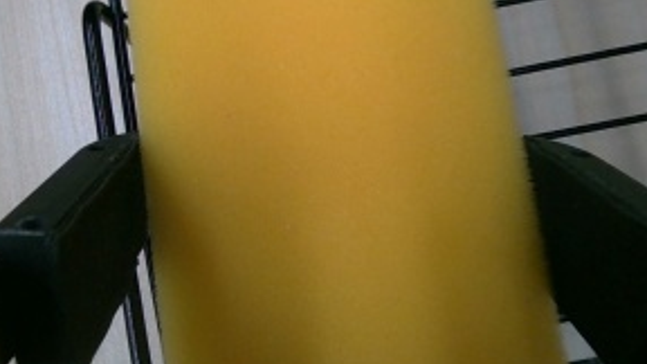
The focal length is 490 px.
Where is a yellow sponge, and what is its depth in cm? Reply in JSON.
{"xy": [333, 147], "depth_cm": 7.5}
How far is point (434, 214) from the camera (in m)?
0.074
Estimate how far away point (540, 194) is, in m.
0.078
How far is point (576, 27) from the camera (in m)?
0.155
